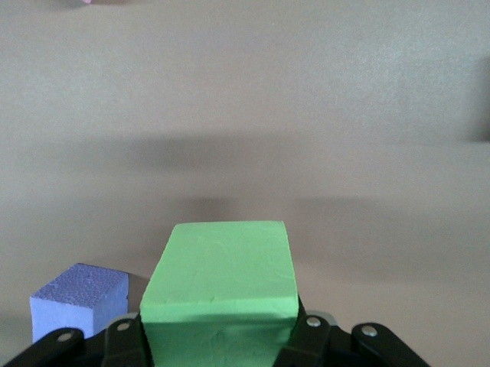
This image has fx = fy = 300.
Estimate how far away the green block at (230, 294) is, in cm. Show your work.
True size ~ 5.8 cm
Edges: (144, 294), (297, 294)
Size in pixels = 297 - 144 = 153 px
Distance = focal length * true size / size in pixels = 300 * 5.8 / 153 = 11.4 cm
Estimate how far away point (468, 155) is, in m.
0.23
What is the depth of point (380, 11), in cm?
21.7
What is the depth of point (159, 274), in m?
0.12
